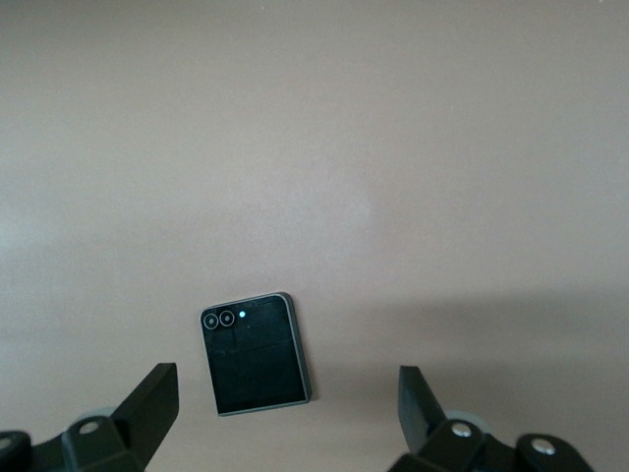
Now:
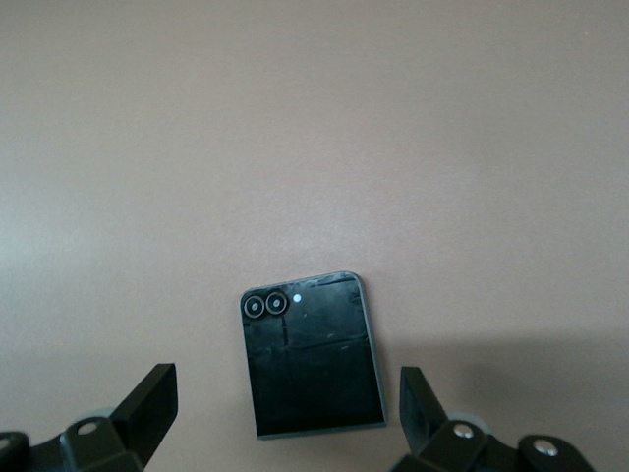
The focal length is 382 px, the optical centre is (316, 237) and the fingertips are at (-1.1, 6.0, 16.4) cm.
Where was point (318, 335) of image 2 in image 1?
[258, 341]
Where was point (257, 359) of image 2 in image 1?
[215, 359]
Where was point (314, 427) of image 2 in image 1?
[257, 405]
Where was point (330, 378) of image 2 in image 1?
[268, 370]
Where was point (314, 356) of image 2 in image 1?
[256, 356]
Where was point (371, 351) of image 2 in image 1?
[296, 350]
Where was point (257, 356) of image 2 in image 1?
[215, 357]
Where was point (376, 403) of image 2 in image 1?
[300, 387]
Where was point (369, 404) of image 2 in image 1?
[296, 387]
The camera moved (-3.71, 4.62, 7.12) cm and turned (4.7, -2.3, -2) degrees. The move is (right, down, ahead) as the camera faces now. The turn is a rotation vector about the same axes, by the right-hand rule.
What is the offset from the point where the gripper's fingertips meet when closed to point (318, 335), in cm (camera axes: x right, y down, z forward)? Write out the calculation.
In image 1: (258, 341)
Lens distortion: small
With the camera's turn undone = (258, 341) rotated by (-4.7, 2.3, 2) degrees = (268, 373)
Shift in x = 268 - 318 = -50 px
Pixels from centre = 268 - 316 = -48 px
Depth = (focal length * move right - pixels from centre * move ahead) / shift = (382 * (-3.71) - (-48) * 7.12) / (-50) = (-1417.22 - (-341.76)) / (-50) = -1075.46 / (-50) = 21.5 cm
Right of the camera = (x - centre x) * depth / focal length = (318 - 316) * 21.5 / 382 = 0.1 cm
Down from the camera = (y - centre y) * depth / focal length = (335 - 237) * 21.5 / 382 = 5.5 cm
Offset = (right, down, depth) - fingertips = (0.1, 5.5, 21.5) - (-1.1, 6.0, 16.4) = (1.2, -0.5, 5.1) cm
Would the fingertips close on that exact spot? no
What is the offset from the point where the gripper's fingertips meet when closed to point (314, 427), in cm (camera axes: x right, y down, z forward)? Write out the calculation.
In image 1: (257, 405)
Lens distortion: small
With the camera's turn undone = (257, 405) rotated by (-4.7, 2.3, 2) degrees = (264, 441)
Shift in x = 264 - 314 = -50 px
Pixels from centre = 264 - 316 = -52 px
Depth = (focal length * move right - pixels from centre * move ahead) / shift = (382 * (-3.71) - (-52) * 7.12) / (-50) = (-1417.22 - (-370.24)) / (-50) = -1046.98 / (-50) = 20.9 cm
Right of the camera = (x - centre x) * depth / focal length = (314 - 316) * 20.9 / 382 = -0.1 cm
Down from the camera = (y - centre y) * depth / focal length = (427 - 237) * 20.9 / 382 = 10.4 cm
Offset = (right, down, depth) - fingertips = (-0.1, 10.4, 20.9) - (-1.1, 6.0, 16.4) = (1.0, 4.4, 4.5) cm
Would the fingertips close on that exact spot? no
